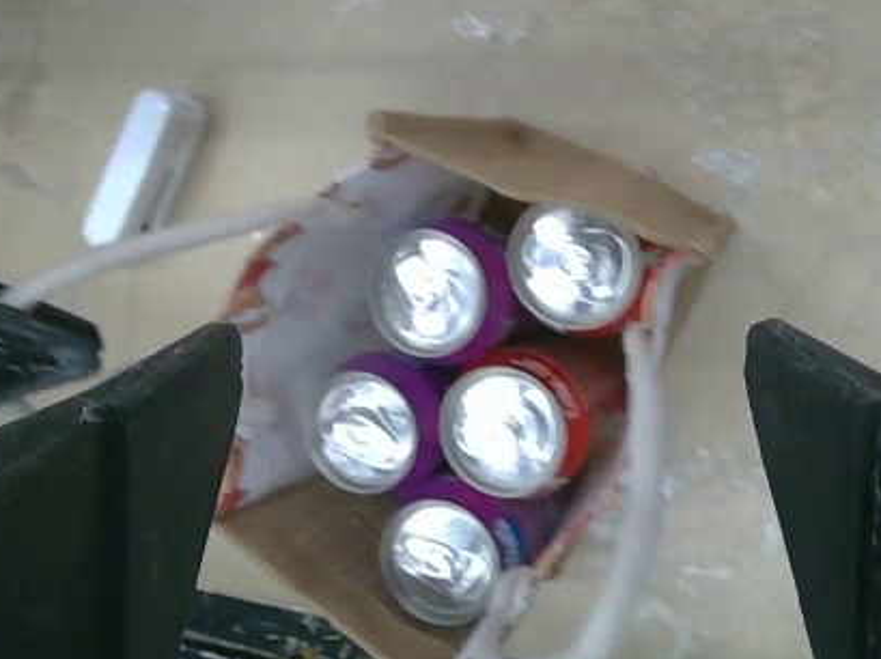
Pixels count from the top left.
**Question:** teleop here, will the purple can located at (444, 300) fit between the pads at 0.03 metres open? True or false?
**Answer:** false

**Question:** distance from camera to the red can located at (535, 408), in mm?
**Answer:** 347 millimetres

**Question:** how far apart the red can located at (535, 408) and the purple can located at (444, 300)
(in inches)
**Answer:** 2.3 inches

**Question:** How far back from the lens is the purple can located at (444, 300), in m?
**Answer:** 0.357 metres

